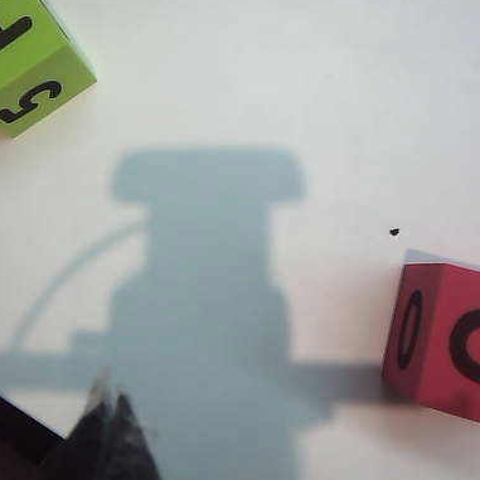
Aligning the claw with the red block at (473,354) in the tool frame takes 4.5 inches to the right and 2.9 inches down.
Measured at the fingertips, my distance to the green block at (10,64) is 6.9 inches.
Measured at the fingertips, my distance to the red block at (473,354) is 6.2 inches.
